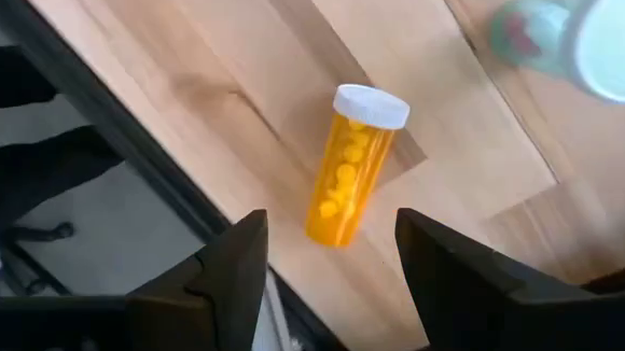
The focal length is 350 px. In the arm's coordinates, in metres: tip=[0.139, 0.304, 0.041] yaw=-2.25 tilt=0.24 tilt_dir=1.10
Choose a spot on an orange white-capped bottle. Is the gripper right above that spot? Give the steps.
Orange white-capped bottle: at (346, 168)
Going straight down, the gripper lands at: (348, 186)
Gap right in the image ≈ -0.001 m
Gap up in the image ≈ 0.008 m
Image right, in the arm's axes = (cos(yaw), sin(yaw)) = (cos(-2.25), sin(-2.25)) = (-0.628, -0.778)
Image up, in the arm's axes = (-sin(yaw), cos(yaw)) = (0.778, -0.628)
Move = gap right × image right + gap up × image up = -0.001 × (-0.628, -0.778) + 0.008 × (0.778, -0.628) = (0.007, -0.004) m
New position = tip + move = (0.139, 0.304) + (0.007, -0.004) = (0.146, 0.300) m
Distance to move = √(0.007² + (-0.004)²) = 0.008 m
Lined up (within 0.02 m)? 0.008 < 0.02, so yes
